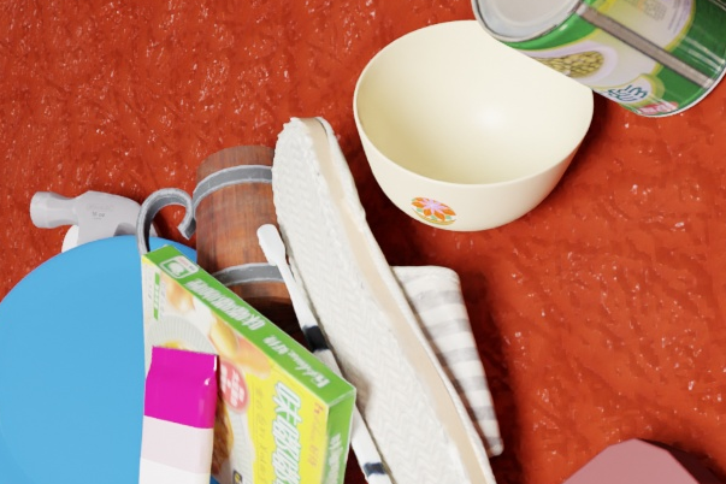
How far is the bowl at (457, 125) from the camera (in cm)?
58.5
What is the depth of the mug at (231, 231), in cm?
72.4
